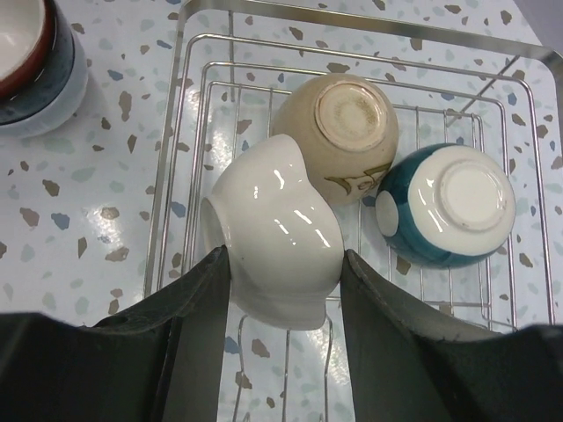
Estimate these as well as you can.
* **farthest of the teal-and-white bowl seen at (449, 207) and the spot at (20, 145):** the spot at (20, 145)
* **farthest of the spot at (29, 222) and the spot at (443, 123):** the spot at (443, 123)
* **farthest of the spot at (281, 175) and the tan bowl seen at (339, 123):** the tan bowl seen at (339, 123)
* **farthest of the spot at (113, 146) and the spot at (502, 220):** the spot at (113, 146)
